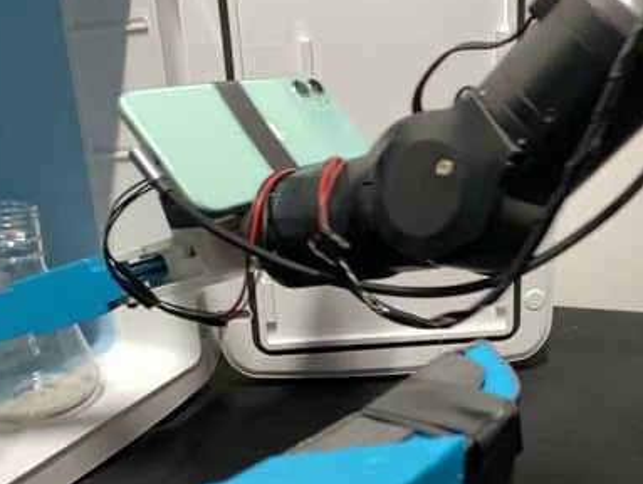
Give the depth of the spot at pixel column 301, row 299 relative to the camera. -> 0.589 meters
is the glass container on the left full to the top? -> No, there's only a bit of pale material at the bottom.
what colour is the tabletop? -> black
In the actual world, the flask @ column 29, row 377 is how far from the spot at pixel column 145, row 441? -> 0.089 meters
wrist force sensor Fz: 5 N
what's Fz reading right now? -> The wrist force sensor reads 5 N on Fz.
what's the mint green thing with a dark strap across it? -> a smartphone
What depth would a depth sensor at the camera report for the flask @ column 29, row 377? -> 0.481 meters
